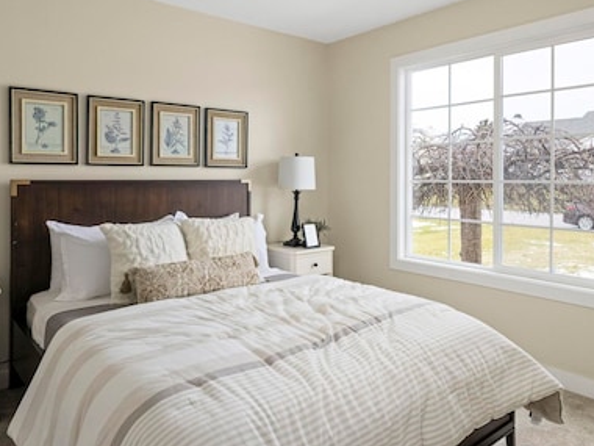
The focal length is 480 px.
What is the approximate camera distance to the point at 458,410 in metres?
1.87

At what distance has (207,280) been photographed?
104 inches

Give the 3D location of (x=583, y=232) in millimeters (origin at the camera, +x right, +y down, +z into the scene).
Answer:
(1737, 51, 2902)

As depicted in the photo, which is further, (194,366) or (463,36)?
(463,36)

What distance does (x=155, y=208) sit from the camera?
3.39 metres

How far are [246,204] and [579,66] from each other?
2.49m

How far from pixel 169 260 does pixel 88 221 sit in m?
0.77

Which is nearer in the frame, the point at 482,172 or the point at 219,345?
the point at 219,345

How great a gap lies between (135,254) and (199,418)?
143cm

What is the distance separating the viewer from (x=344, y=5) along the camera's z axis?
3.41 metres

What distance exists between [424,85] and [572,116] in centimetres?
120

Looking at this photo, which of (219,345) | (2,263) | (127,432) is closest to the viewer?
(127,432)

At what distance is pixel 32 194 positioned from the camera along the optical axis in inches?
115

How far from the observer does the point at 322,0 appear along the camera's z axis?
3324 mm

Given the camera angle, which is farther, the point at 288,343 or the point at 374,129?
the point at 374,129

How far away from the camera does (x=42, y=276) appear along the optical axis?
3.00 metres

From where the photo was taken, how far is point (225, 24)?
147 inches

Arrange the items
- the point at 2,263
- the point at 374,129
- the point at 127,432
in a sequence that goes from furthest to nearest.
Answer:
the point at 374,129 → the point at 2,263 → the point at 127,432

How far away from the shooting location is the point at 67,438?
1.70 meters

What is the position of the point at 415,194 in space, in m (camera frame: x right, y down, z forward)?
(0.96, -0.24, 3.91)

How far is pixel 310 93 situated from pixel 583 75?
222 cm

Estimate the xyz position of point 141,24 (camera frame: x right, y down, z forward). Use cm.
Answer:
(-108, -139, 330)

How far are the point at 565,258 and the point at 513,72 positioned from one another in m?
1.26
